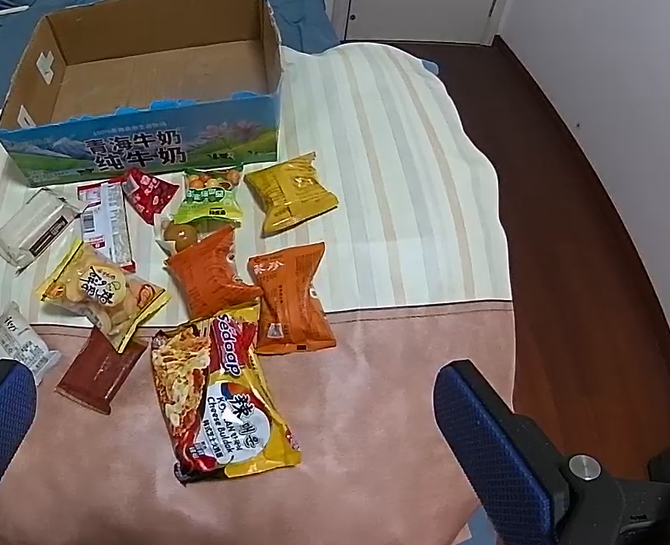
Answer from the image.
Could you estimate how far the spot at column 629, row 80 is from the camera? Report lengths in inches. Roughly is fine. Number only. 53
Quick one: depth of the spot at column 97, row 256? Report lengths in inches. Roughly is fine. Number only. 13
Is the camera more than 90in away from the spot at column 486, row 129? no
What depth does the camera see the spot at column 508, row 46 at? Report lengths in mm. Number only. 1978
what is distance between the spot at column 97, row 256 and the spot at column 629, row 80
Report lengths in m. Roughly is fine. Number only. 1.70
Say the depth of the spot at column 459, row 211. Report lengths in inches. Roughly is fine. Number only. 16
